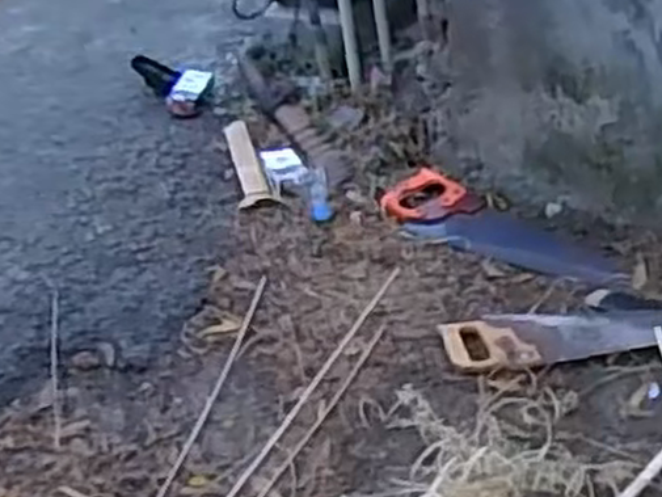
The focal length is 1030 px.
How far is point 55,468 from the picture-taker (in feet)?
4.755

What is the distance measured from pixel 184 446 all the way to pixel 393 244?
51.6 centimetres

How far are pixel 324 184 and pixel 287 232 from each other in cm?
13.0

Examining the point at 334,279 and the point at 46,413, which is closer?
the point at 46,413

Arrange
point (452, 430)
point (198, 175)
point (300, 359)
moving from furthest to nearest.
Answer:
1. point (198, 175)
2. point (300, 359)
3. point (452, 430)

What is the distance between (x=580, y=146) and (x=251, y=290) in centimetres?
62.0

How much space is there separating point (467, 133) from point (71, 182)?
73.1cm

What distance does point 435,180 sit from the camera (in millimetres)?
1855

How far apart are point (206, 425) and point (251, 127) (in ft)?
2.386

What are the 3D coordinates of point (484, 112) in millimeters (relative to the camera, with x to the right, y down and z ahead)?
(276, -246, 1840)

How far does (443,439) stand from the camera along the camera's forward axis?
1410 mm

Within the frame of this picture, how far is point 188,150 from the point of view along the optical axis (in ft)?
6.533

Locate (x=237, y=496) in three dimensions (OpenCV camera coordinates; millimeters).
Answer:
(-123, 332, 1395)

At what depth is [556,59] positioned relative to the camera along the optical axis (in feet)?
5.524

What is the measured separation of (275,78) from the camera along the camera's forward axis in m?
2.137

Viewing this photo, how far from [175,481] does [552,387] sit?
21.63 inches

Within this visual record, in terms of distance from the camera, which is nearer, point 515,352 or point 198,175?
point 515,352

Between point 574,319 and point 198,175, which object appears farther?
point 198,175

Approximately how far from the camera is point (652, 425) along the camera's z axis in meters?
1.423

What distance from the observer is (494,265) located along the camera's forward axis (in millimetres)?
1703

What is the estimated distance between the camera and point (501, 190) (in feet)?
6.215

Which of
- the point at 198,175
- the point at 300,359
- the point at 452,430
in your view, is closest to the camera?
the point at 452,430

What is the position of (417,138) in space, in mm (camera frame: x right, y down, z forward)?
(165, -210, 1953)
